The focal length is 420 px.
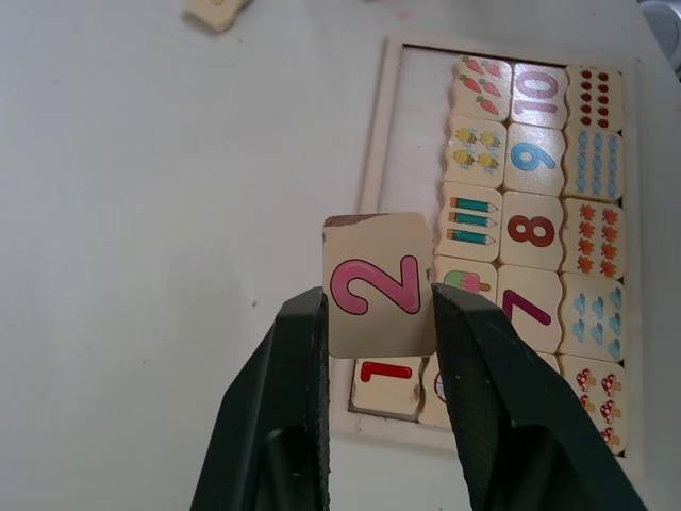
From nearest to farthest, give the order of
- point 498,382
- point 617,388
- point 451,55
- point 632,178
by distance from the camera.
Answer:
1. point 498,382
2. point 617,388
3. point 632,178
4. point 451,55

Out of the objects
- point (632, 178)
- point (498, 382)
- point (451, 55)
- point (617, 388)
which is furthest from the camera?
point (451, 55)

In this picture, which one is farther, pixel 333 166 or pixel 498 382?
pixel 333 166

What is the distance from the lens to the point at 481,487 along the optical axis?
70 mm

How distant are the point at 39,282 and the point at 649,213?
0.29 m

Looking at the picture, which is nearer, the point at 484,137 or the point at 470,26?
the point at 484,137

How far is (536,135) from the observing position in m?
0.20

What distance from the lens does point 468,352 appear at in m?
0.07

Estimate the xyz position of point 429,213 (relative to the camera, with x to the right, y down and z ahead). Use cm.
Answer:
(4.2, -1.9, 19.6)

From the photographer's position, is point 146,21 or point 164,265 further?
point 146,21

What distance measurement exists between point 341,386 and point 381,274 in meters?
0.09

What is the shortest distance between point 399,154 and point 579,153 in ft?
0.28

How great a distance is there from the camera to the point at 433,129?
0.683 ft

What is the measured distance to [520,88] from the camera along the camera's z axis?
0.21m

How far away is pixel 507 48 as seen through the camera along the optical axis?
22.3cm

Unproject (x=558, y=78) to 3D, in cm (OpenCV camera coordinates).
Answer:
(11.1, -9.0, 21.2)

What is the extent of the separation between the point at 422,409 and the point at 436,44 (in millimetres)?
185

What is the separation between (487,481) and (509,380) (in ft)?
0.06

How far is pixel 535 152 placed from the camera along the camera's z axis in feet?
0.66

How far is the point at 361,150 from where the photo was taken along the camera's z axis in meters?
0.21

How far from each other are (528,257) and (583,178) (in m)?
0.05

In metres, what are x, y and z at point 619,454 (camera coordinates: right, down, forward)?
(0.113, 0.080, 0.167)

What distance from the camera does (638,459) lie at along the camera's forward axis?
16.8 cm
